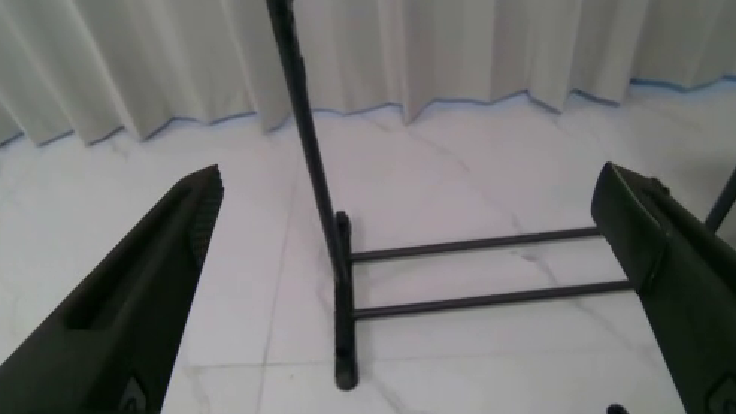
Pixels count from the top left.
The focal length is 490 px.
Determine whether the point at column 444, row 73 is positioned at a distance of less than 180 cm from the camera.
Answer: yes
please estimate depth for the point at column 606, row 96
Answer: 136.1 cm
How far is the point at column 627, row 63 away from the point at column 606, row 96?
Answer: 11.5 cm
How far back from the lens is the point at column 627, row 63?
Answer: 126.8 cm
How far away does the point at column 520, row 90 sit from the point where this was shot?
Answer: 143.1 cm
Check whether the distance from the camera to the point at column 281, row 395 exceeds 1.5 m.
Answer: no
